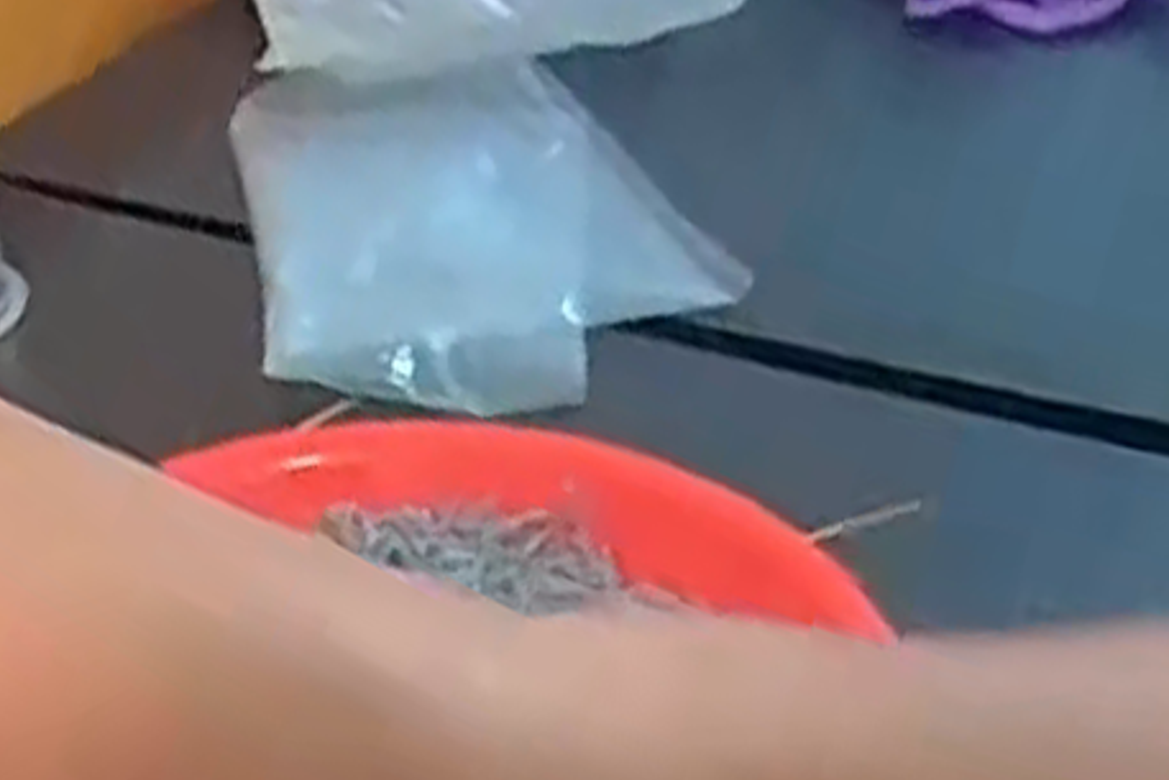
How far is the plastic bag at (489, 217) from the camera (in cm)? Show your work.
Endpoints: (258, 276), (752, 276)
True size ≈ 15.9 cm
Size in the image = 752 - 258 = 494 px
Focal length ≈ 1950 px
Distance = focal length · true size / size in the image = 1950 · 15.9 / 494 = 62.8 cm
